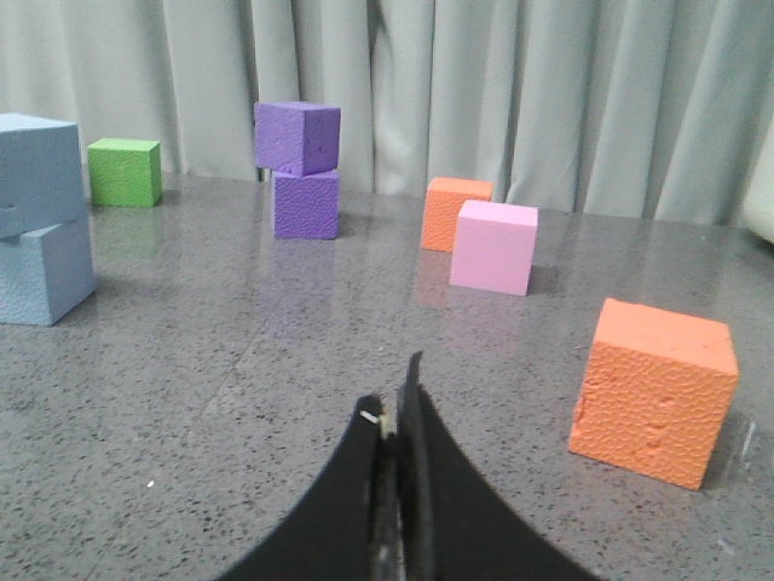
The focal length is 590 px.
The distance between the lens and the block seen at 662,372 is 25.0cm.
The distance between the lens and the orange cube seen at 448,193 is 53.6cm.
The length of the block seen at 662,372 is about 7.8cm.
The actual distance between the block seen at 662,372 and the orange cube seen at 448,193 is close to 31.5cm.
